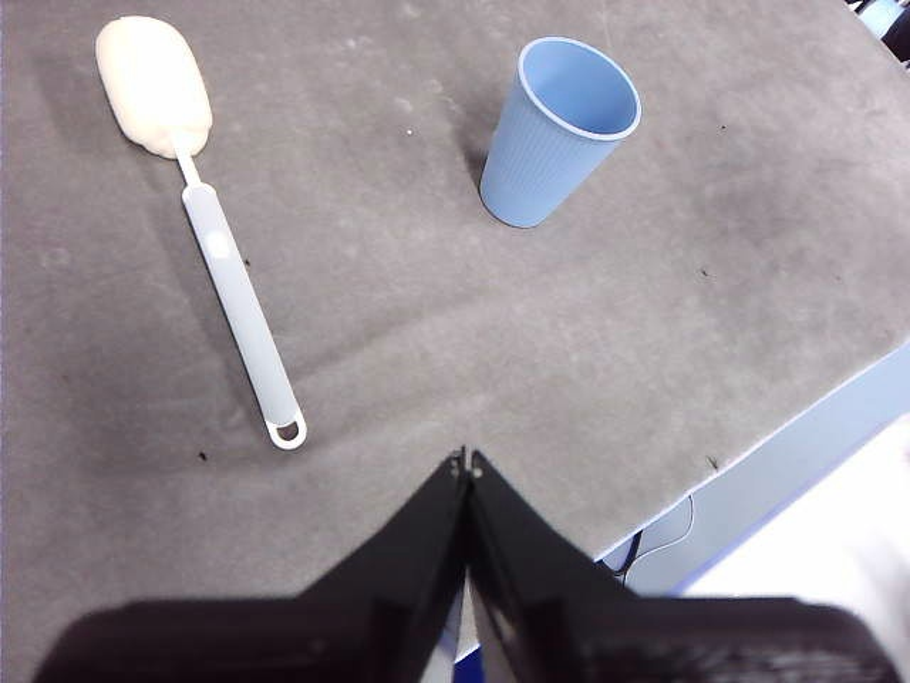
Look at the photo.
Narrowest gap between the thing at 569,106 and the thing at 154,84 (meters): 0.162
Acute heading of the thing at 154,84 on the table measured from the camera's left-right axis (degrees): 62
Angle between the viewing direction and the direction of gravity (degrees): 33
